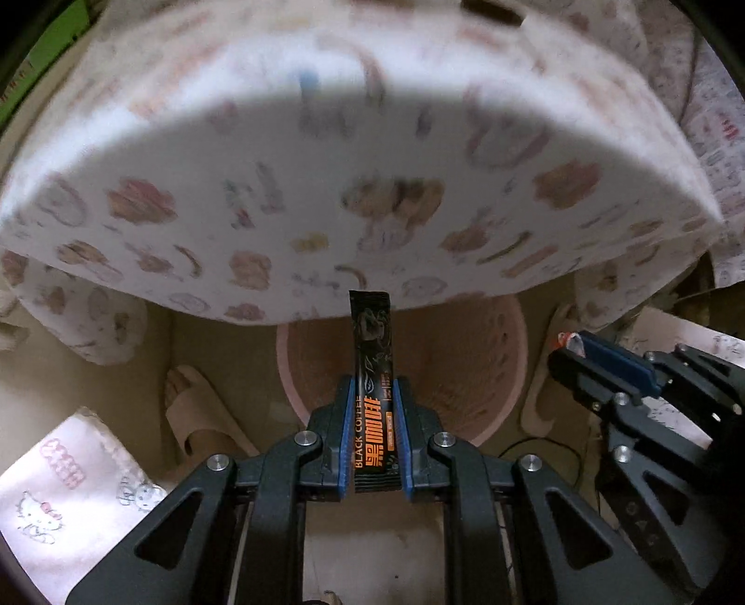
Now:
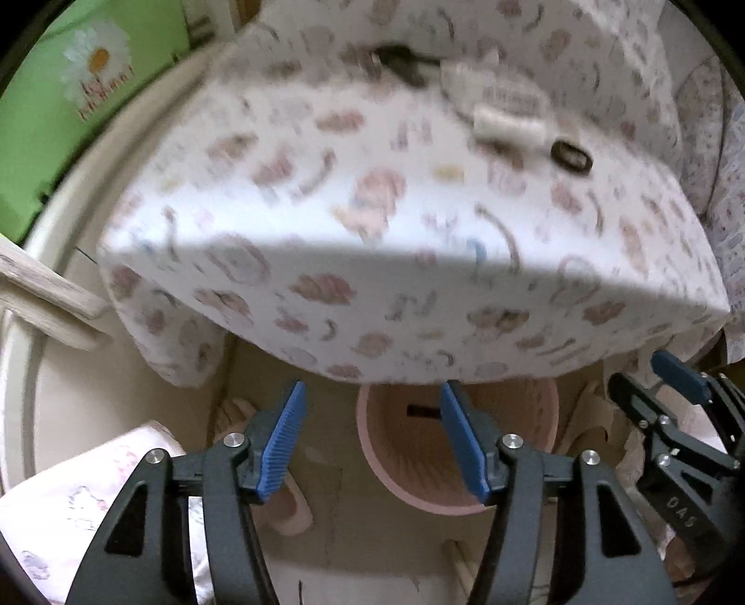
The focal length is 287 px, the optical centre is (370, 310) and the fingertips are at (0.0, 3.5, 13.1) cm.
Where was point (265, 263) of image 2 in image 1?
[72, 191]
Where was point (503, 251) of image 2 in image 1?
[351, 73]
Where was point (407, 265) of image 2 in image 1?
[199, 129]
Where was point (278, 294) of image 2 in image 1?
[109, 227]
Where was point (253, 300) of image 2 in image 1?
[98, 243]
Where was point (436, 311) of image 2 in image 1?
[291, 199]
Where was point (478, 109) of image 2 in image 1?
out of view
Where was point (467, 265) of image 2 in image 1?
[288, 103]
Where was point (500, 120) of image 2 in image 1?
out of view
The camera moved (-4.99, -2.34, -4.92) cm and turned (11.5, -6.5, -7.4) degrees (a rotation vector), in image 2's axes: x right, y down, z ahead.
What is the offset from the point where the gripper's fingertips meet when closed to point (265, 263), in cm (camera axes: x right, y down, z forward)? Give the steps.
Match in image 1: (72, 191)
Lens distortion: too large to triangulate
Depth ≈ 12.7 cm
Right of the camera ≈ -4.9 cm
Down from the camera ≈ -2.2 cm
From the fingertips = (right, down, depth) - fingertips = (-4.9, -2.2, 12.7) - (0.0, 3.5, 13.1) = (-4.9, -5.7, -0.4) cm
Between the fingers? no
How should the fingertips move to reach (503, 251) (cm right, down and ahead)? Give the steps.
Match in image 1: (351, 73)
Lens distortion: too large to triangulate
Depth ≈ 11.7 cm
Right of the camera ≈ 6.0 cm
Down from the camera ≈ -2.7 cm
From the fingertips = (right, down, depth) - fingertips = (6.0, -2.7, 11.7) - (0.0, 3.5, 13.1) = (6.0, -6.2, -1.4) cm
Between the fingers? no
